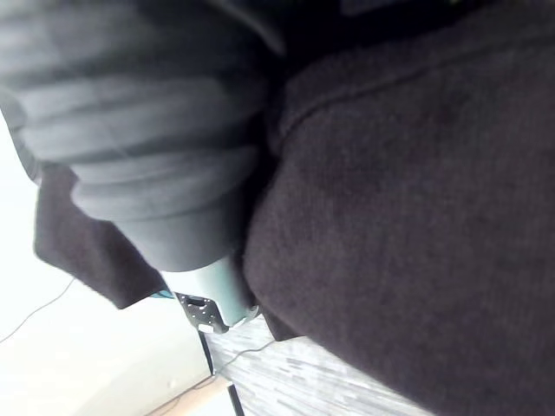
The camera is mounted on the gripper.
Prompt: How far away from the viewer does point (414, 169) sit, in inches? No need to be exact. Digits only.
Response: 2

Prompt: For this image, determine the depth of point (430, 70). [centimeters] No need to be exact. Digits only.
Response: 5

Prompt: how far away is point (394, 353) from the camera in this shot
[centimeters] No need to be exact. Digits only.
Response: 5

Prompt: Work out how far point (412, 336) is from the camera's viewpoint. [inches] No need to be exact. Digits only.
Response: 2

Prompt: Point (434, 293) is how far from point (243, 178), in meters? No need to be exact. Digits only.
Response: 0.05

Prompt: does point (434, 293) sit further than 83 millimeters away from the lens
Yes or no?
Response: no

